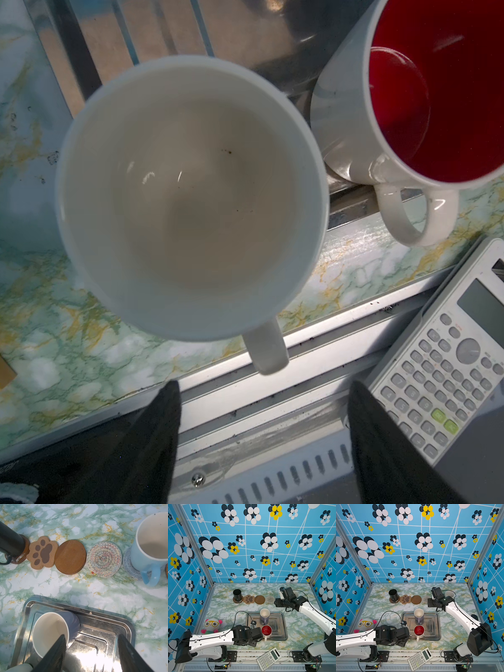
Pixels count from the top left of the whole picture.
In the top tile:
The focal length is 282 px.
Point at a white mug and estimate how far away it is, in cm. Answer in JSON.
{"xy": [191, 196], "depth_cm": 17.6}
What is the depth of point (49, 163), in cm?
17.8
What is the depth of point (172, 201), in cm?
17.2
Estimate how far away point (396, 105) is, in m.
0.180
